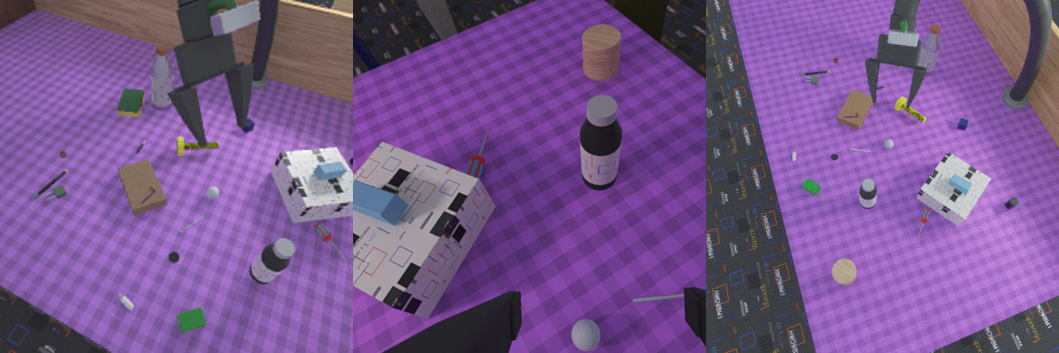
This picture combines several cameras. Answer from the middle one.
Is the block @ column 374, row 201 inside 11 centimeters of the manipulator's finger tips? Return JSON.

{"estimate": false}

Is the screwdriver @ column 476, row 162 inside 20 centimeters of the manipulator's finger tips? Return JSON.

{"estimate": false}

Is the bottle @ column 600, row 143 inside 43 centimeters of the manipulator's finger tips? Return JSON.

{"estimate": true}

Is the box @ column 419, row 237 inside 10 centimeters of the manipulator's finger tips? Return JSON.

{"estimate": false}

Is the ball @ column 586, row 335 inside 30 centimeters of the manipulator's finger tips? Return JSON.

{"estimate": true}

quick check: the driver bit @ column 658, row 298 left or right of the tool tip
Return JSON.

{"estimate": "right"}

